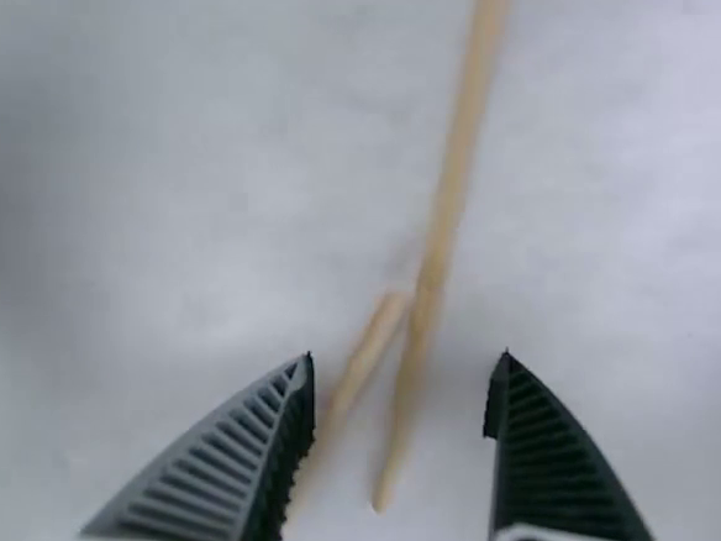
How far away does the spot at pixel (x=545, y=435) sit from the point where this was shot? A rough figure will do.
About 11 centimeters
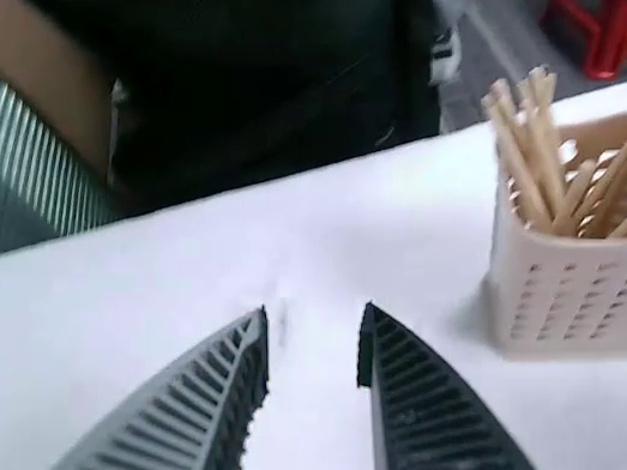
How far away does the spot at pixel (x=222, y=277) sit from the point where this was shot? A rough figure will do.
About 41 centimeters
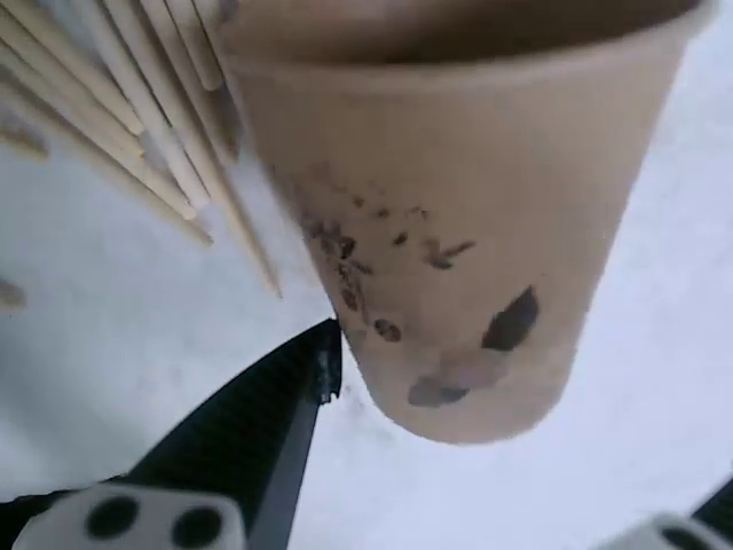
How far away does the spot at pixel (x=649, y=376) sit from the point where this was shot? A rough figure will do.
About 17 centimeters
